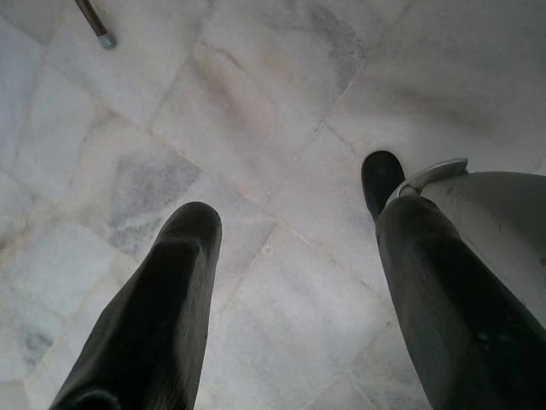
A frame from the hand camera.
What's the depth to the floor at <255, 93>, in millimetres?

601 millimetres

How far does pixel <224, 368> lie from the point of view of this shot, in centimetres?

68.0 centimetres

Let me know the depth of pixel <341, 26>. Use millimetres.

567 millimetres

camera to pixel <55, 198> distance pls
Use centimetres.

71.1 centimetres

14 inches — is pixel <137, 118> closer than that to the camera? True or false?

false

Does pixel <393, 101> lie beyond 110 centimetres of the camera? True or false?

false

